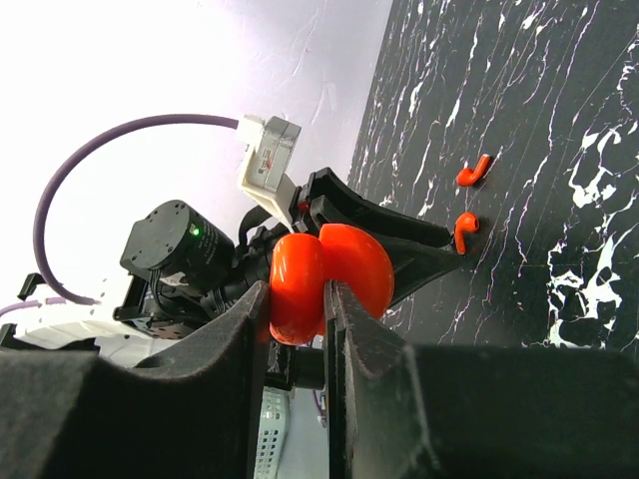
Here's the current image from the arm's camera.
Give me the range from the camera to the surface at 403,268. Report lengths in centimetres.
29.7 centimetres
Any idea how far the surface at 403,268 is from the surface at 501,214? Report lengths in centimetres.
7.8 centimetres
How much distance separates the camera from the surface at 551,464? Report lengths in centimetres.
2.9 centimetres
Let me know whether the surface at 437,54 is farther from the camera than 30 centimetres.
yes
